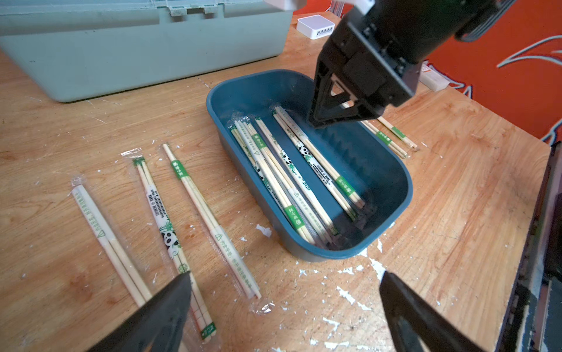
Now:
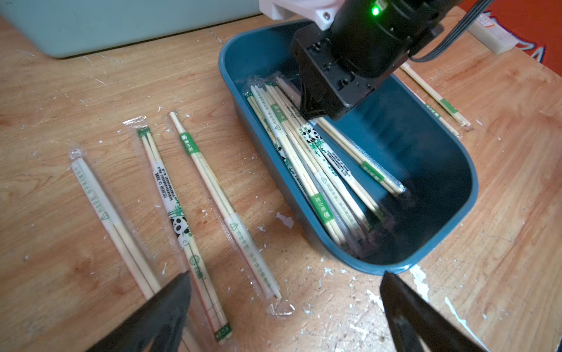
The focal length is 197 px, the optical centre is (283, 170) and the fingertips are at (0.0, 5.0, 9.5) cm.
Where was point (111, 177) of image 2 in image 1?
[107, 201]
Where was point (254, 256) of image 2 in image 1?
[237, 261]
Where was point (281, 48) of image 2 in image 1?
[261, 91]
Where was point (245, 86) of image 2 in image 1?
[229, 121]
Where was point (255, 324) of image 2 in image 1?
[238, 322]
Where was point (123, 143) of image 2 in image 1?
[120, 171]
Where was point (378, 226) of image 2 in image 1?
[343, 231]
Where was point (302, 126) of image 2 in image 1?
[279, 152]
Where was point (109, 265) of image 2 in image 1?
[103, 278]
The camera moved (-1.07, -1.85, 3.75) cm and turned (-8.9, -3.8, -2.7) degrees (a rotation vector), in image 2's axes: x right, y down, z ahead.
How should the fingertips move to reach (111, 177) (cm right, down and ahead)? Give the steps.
Match in image 1: (107, 201)
Lens distortion: small
With the camera's turn undone = (107, 201) rotated by (8.9, 3.8, 2.7) degrees = (130, 162)
Parallax in x = 130 − 111 = 19 px
Pixels from centre = 130 − 283 = -153 px
Depth = (focal length × move right − pixels from centre × move ahead) / parallax = (197 × (-1.07) − (-153) × 3.75) / 19 = (-210.79 − (-573.75)) / 19 = 362.96 / 19 = 19.1 cm
Right of the camera = (x − centre x) × depth / focal length = (111 − 283) × 19.1 / 197 = -16.7 cm
Down from the camera = (y − centre y) × depth / focal length = (177 − 170) × 19.1 / 197 = 0.7 cm
Offset = (right, down, depth) − fingertips = (-16.7, 0.7, 19.1) − (0.0, 5.0, 9.5) = (-16.7, -4.3, 9.6) cm
Would closing now pinch that exact spot? no
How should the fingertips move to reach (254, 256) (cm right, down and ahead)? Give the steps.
Match in image 1: (237, 261)
Lens distortion: small
With the camera's turn undone = (237, 261) rotated by (8.9, 3.8, 2.7) degrees = (249, 223)
Parallax in y = 223 − 256 = -33 px
Pixels from centre = 223 − 170 = 53 px
Depth = (focal length × move down − pixels from centre × move ahead) / parallax = (197 × (-1.85) − 53 × 3.75) / (-33) = (-364.45 − 198.75) / (-33) = -563.2 / (-33) = 17.1 cm
Right of the camera ≈ -2.5 cm
Down from the camera ≈ 7.0 cm
Offset = (right, down, depth) − fingertips = (-2.5, 7.0, 17.1) − (0.0, 5.0, 9.5) = (-2.5, 2.0, 7.6) cm
Would closing now pinch that exact spot? no
